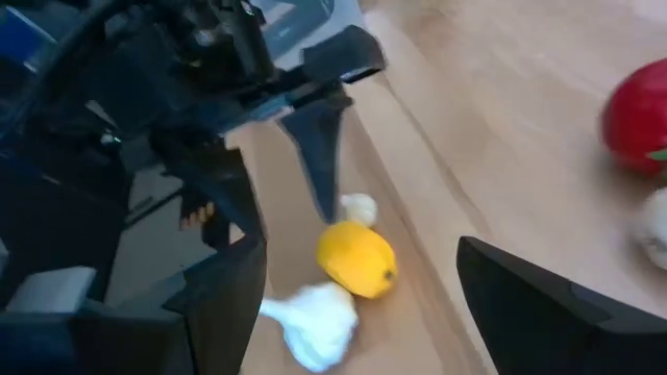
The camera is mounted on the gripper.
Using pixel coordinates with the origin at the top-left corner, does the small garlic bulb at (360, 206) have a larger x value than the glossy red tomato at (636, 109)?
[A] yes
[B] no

[B]

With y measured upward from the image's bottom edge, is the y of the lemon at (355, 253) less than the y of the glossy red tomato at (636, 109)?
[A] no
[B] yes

[B]

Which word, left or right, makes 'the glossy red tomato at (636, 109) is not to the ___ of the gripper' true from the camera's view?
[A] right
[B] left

[B]

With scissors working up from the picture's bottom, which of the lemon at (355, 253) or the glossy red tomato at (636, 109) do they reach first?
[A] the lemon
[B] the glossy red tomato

[A]

